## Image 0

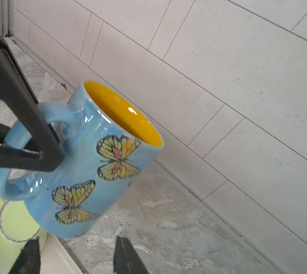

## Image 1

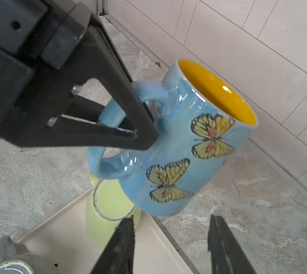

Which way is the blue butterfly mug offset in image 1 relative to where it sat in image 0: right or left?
right
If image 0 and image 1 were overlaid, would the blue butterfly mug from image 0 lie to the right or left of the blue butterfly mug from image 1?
left
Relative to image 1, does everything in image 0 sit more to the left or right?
left
